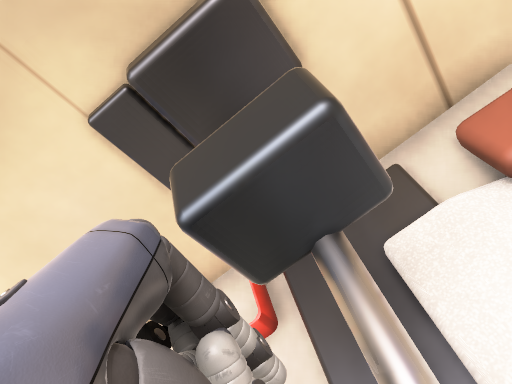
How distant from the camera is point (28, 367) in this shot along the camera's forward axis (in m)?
0.07

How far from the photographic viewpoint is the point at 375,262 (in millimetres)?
336

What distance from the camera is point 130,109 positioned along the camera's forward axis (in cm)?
31.2

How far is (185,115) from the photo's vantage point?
0.32m

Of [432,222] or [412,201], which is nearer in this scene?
[432,222]

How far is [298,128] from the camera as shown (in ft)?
0.55

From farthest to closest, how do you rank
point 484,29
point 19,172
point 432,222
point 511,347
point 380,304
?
point 484,29 → point 19,172 → point 432,222 → point 511,347 → point 380,304

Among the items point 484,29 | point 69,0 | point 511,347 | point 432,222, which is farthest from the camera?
point 484,29

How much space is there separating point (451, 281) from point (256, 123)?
0.597 ft

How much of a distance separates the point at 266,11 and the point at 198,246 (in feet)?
0.78

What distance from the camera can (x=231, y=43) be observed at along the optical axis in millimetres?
293

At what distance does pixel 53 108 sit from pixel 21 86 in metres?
0.03

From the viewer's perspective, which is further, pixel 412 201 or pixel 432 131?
pixel 432 131

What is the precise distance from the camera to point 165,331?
183 millimetres

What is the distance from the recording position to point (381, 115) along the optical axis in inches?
15.16

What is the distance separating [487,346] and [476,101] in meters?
0.24

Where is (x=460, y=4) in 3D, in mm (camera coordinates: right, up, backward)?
(170, 156, -340)

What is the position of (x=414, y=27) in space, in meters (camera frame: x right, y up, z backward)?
(0.133, 0.138, -0.341)

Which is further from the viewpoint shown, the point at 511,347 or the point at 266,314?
the point at 266,314

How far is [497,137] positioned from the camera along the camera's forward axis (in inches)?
12.29

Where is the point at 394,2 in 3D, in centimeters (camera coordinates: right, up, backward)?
(11.0, 15.1, -32.4)

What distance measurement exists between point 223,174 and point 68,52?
0.18 metres

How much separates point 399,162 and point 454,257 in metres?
0.14
